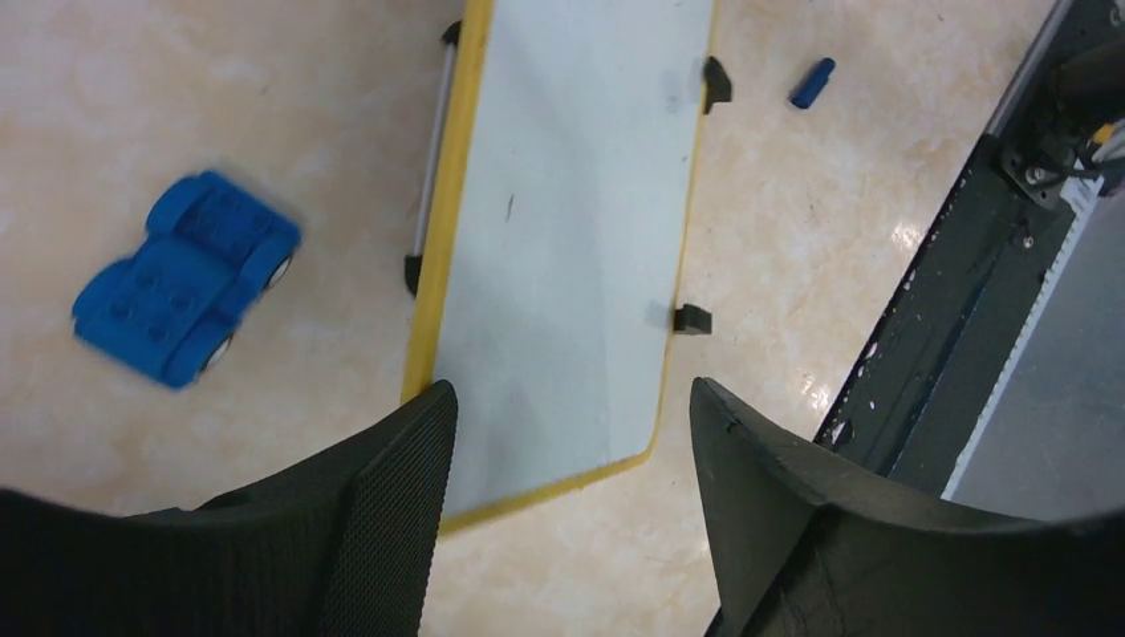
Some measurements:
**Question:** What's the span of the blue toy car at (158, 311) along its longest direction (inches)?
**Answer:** ~3.6 inches

